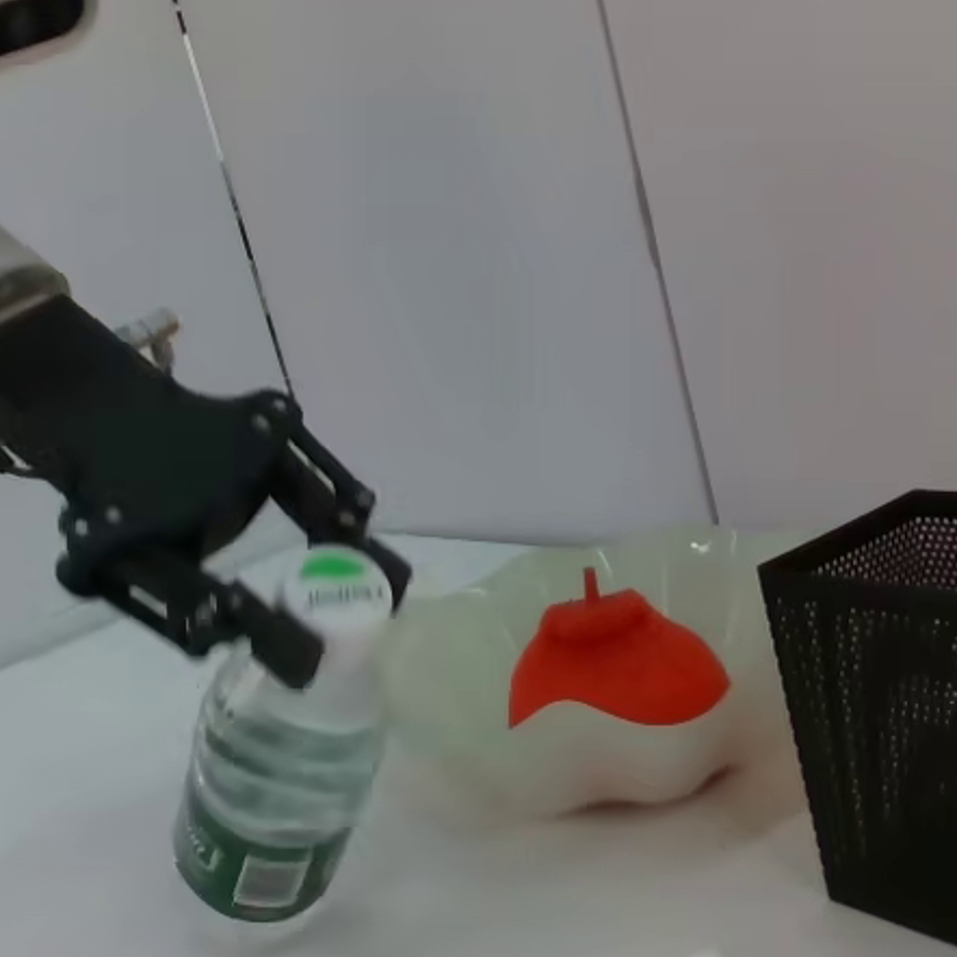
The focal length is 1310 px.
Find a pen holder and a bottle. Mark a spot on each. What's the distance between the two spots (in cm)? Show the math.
Pen holder: at (882, 607), depth ≈ 34.6 cm
Bottle: at (286, 758), depth ≈ 41.8 cm
Difference in the image plane ≈ 16.6 cm
Depth difference = 41.8 − 34.6 = 7.2 cm
Straight-line distance = √(difference in the image plane² + depth difference²) = √(16.6² + 7.2²) = 18.1 cm
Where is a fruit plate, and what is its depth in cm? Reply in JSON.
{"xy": [449, 654], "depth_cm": 60.6}
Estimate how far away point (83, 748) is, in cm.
73.9
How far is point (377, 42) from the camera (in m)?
0.818
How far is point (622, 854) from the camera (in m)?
0.466
